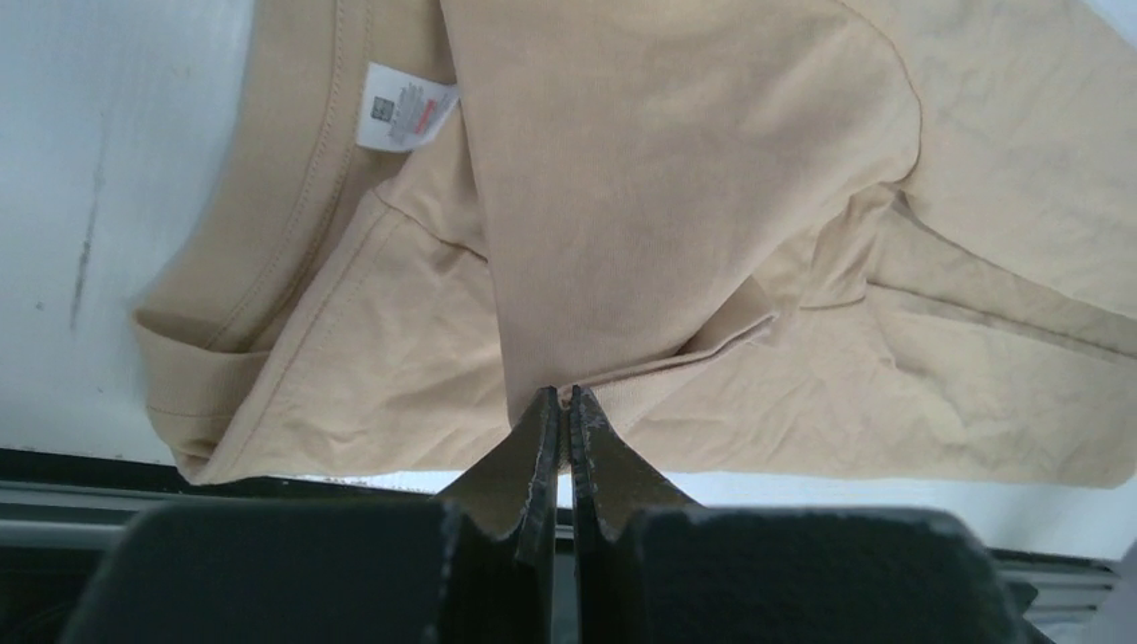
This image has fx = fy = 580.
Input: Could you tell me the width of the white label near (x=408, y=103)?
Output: 2.4 centimeters.
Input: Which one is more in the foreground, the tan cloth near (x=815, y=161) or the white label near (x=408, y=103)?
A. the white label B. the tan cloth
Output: A
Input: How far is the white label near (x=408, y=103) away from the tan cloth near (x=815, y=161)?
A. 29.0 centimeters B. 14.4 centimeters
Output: B
